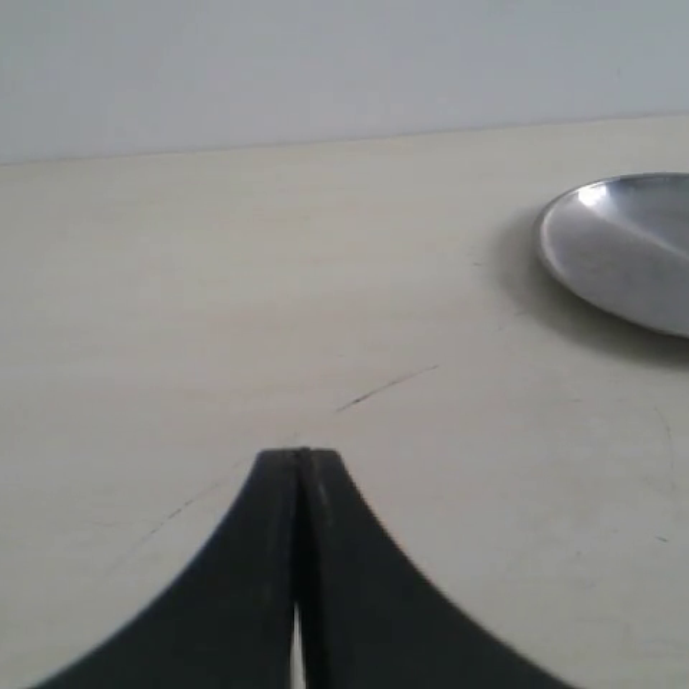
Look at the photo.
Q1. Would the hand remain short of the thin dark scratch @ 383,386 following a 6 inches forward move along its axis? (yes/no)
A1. yes

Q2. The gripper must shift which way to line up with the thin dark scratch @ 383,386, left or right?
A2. right

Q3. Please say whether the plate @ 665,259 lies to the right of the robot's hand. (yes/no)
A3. yes

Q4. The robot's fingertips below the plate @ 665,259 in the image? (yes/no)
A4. yes

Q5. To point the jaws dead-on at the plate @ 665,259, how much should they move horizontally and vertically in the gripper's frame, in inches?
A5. right 9.2; down 2.2

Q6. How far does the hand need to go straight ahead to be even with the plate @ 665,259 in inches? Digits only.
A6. 13.3

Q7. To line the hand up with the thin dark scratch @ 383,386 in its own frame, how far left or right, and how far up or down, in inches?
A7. right 1.8; down 4.0

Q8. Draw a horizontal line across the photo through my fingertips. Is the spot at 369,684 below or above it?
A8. below

